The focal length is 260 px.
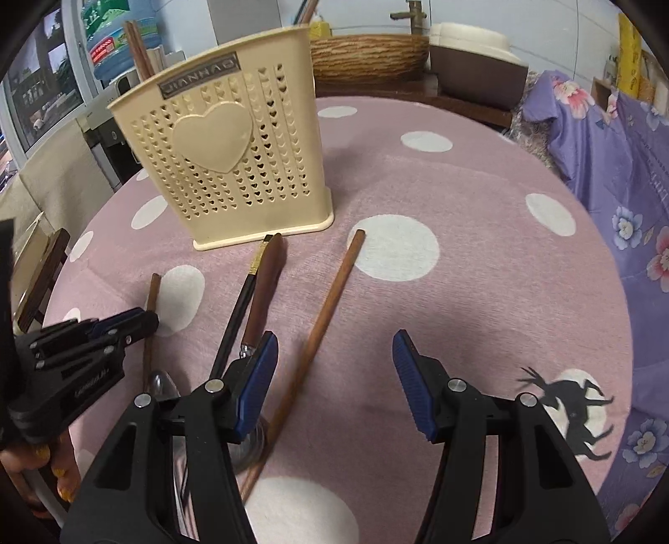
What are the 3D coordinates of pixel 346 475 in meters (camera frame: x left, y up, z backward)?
(-0.006, -0.107, -0.102)

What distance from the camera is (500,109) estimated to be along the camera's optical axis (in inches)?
15.75

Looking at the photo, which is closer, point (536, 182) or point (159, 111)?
point (159, 111)

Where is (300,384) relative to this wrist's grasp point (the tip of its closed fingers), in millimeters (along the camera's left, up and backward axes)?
(21, -29, -6)

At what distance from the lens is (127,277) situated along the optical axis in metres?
0.209

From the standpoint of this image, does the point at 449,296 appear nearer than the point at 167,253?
Yes

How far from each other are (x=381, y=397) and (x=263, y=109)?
177 mm

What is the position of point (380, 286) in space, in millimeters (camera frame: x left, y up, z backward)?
(-30, -11, -171)

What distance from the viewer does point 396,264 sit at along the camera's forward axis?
181mm

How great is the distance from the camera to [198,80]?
0.101 metres

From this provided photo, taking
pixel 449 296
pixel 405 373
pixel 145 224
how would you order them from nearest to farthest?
pixel 405 373
pixel 449 296
pixel 145 224

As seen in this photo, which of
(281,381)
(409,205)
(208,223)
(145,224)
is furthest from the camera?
(145,224)

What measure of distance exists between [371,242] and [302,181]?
0.069 meters

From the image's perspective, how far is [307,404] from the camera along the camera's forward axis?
12.9 cm

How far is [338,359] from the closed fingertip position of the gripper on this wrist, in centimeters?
2.1

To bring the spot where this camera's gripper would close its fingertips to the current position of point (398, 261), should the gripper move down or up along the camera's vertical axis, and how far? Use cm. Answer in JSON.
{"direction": "up", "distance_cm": 4.2}

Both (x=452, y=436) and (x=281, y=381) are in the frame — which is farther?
(x=281, y=381)

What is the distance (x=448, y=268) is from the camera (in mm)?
173

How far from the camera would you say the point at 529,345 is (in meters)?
0.128

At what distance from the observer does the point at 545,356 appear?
0.394 feet

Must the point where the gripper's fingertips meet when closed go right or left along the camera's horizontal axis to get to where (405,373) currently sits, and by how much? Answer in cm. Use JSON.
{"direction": "right", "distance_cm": 2.8}

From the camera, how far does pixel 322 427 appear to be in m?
0.120

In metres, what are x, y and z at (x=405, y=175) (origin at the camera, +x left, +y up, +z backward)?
(-0.073, 0.097, -0.247)

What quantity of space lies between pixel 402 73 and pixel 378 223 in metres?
0.570

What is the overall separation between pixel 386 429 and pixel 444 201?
0.194m

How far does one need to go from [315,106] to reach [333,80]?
56.6 cm

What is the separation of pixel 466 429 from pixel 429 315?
102 millimetres
